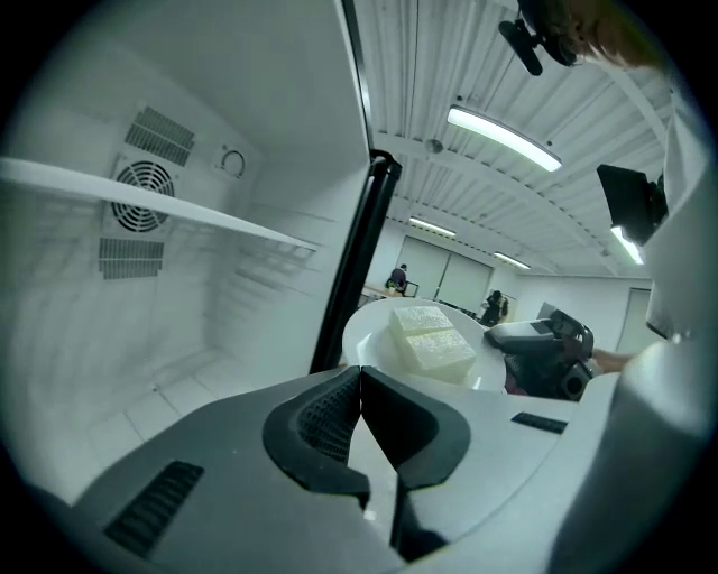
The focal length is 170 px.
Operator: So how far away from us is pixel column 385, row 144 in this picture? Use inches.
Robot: 121.4 in
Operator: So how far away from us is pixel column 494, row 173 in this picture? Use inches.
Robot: 107.9 in
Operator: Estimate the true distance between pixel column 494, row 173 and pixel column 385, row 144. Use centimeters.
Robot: 250.6 cm
